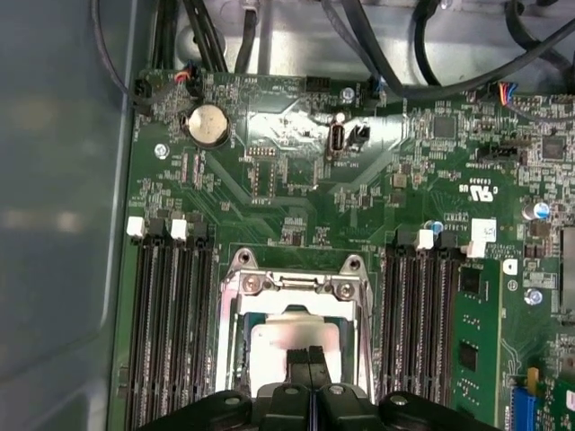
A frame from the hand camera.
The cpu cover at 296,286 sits 175 mm from the camera.
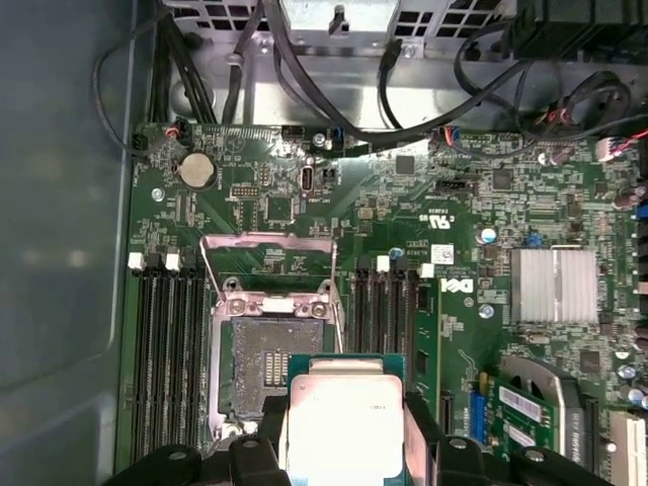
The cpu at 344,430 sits 148 mm from the camera.
